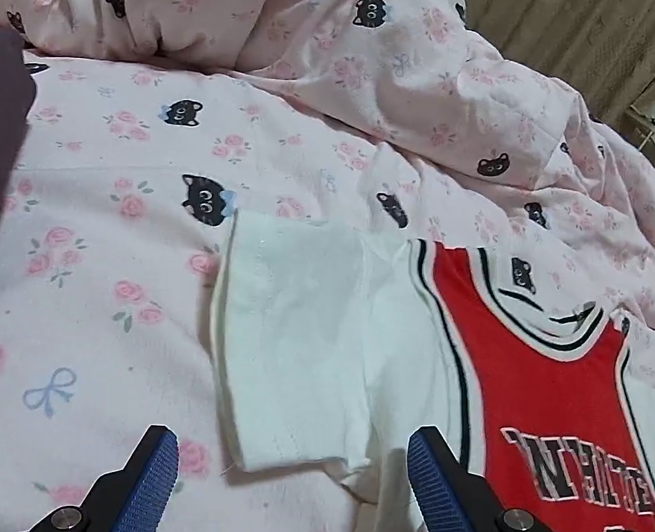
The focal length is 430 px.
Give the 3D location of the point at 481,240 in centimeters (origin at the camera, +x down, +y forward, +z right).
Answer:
(-2.2, 30.8, 11.7)

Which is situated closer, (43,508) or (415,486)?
(43,508)

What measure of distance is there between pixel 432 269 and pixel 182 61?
268mm

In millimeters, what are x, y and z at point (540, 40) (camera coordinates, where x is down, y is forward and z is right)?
(-1055, 1559, 978)

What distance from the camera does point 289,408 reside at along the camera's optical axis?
12.7 centimetres

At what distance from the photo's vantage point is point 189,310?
0.487 feet

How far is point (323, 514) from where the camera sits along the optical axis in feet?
0.367

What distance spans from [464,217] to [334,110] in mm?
125

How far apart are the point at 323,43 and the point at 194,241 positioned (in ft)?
0.669

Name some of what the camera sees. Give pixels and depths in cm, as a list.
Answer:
- jersey (549, 398): 21.2 cm

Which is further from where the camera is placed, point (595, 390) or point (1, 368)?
point (595, 390)

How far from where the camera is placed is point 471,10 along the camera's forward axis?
1.557 metres

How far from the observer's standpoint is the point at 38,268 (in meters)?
0.130

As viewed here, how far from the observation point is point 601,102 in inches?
64.16

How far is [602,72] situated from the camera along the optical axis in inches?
61.00

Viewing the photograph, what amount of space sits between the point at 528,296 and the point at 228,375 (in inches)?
10.13

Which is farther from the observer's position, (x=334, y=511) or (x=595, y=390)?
(x=595, y=390)

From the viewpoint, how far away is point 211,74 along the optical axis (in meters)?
0.326
